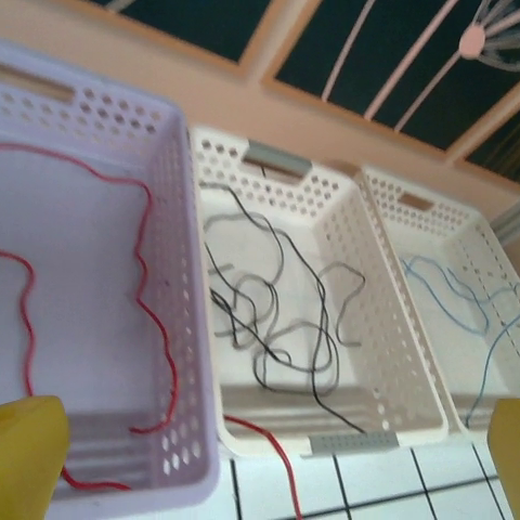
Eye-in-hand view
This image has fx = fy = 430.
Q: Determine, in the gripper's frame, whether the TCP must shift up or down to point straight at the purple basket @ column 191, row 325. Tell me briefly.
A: Move down.
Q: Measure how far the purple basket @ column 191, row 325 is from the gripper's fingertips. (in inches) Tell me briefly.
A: 8.1 inches in a straight line.
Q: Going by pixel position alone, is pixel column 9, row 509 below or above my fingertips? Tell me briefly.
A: In the camera image, pixel column 9, row 509 is below the fingertips.
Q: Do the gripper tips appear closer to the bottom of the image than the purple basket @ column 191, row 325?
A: Yes.
